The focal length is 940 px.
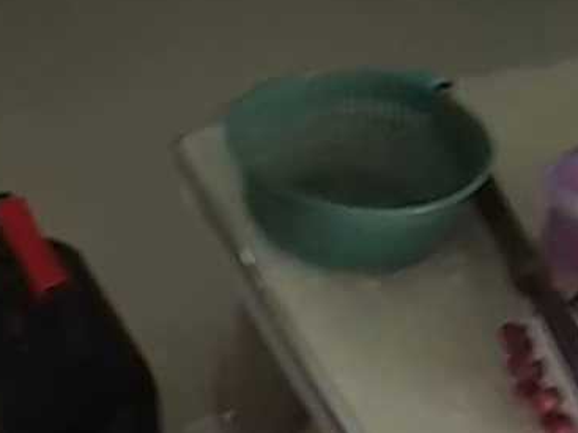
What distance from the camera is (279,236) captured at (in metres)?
0.578

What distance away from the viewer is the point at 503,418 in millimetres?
509

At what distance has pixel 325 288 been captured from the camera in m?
0.599

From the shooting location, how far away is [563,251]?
0.589m

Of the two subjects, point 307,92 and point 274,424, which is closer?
point 307,92

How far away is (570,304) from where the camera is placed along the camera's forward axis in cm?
50.5

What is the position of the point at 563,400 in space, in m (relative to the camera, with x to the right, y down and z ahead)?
(0.134, 0.090, 0.468)

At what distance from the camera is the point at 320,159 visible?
68.4cm

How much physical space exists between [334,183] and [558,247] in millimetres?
178

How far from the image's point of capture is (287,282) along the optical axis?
0.590 meters

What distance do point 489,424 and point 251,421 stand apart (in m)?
0.433

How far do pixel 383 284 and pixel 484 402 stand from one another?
0.388 ft

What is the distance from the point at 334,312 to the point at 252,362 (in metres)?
0.297

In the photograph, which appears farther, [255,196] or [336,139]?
[336,139]

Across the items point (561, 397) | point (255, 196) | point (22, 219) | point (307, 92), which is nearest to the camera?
point (561, 397)

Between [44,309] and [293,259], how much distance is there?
0.235 metres

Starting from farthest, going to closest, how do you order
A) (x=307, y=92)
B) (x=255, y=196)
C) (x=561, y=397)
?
(x=307, y=92), (x=255, y=196), (x=561, y=397)

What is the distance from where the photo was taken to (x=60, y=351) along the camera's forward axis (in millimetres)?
699

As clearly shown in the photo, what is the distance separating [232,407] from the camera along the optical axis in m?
0.900

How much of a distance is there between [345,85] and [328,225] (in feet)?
0.410

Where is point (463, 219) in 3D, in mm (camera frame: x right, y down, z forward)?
(110, 2, 597)

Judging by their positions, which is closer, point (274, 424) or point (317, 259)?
point (317, 259)

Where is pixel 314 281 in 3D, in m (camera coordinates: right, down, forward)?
(0.016, 0.041, 0.596)
